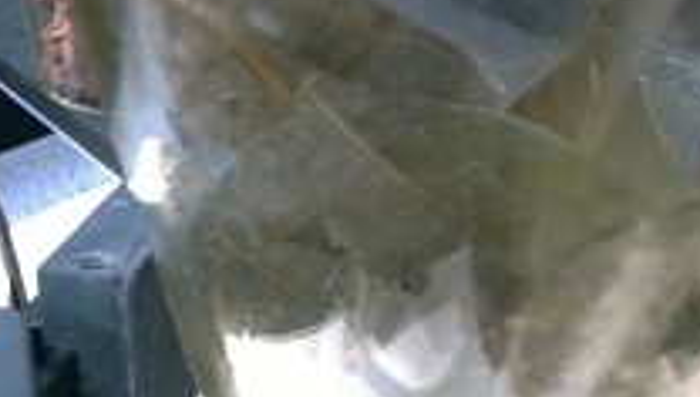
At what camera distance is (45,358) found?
7.3cm

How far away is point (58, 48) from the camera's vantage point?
0.842 feet

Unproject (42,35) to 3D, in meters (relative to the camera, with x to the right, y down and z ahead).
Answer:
(-0.105, -0.057, 0.257)

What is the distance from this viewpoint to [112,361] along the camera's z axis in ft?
0.244

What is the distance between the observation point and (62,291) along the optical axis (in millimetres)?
73

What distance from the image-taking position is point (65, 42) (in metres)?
0.256

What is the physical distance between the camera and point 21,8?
326 mm

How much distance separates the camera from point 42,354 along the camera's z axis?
0.074 m

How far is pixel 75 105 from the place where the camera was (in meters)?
0.267

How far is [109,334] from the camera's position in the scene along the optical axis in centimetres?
7.3
